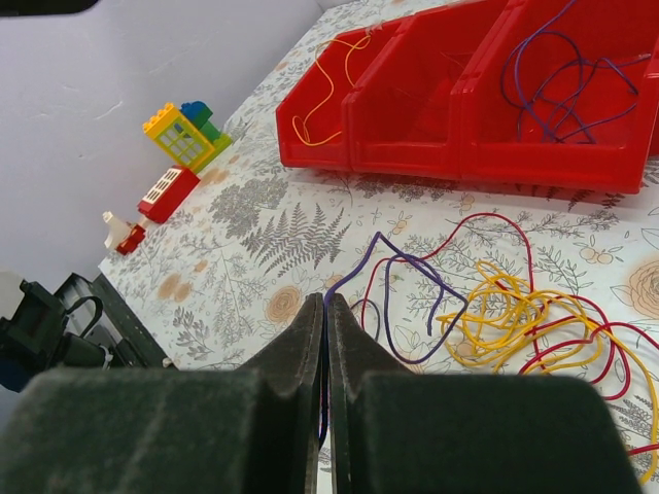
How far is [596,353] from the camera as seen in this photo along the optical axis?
213 millimetres

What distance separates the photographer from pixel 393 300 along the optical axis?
1.058 ft

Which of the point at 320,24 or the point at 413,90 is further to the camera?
the point at 320,24

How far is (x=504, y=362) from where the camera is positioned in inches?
9.81

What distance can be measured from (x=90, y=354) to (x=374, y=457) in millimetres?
523

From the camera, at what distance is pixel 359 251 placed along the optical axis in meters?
0.37

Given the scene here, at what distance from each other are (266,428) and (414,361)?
259 mm

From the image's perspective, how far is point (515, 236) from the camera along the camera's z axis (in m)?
0.30

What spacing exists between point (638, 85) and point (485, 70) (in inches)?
5.01

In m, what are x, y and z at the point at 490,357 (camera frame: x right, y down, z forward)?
(0.102, 0.067, 0.255)

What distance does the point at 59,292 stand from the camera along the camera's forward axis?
717mm

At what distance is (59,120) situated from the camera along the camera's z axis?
0.66m

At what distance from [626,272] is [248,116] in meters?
0.64

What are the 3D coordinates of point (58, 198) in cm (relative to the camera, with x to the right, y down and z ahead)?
(-46.2, -9.1, 68.0)

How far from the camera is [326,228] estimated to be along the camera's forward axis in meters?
0.42

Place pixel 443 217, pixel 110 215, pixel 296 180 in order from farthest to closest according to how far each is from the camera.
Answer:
pixel 110 215 > pixel 296 180 > pixel 443 217

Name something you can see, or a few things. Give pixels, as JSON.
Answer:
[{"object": "yellow wire", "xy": [333, 87]}]

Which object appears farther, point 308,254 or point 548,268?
point 308,254
